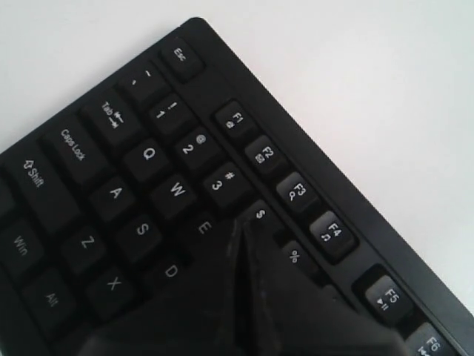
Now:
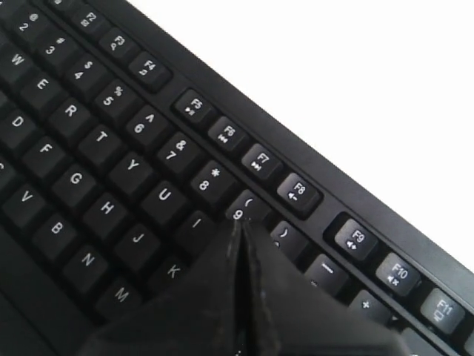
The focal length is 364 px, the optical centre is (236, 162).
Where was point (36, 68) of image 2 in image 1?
[199, 205]
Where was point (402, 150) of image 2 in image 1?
out of view
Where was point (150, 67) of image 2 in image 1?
[336, 232]
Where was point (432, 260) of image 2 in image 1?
out of view
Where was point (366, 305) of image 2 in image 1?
out of view
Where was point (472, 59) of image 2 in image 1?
out of view
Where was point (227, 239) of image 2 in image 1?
on the gripper
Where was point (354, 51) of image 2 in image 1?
out of view
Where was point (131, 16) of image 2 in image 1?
[315, 157]
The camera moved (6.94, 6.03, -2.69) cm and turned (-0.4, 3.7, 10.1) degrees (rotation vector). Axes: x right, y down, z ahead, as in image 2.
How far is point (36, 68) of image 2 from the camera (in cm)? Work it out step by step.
Same point in image 1: (199, 205)
Lens distortion: small
With the camera's turn undone = (199, 205) rotated by (0.4, -3.7, -10.1) degrees = (183, 211)
Shift in x = 183 - 36 = 147 px
Pixels from centre = 183 - 236 = -53 px
Depth = (focal length * move right - pixels from centre * move ahead) / shift = (364 * 6.94 - (-53) * (-2.69)) / 147 = (2526.16 - 142.57) / 147 = 2383.59 / 147 = 16.2 cm
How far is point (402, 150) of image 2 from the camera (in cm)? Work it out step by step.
Same point in image 1: out of view, so can't triangulate
Estimated depth ≈ 17.1 cm
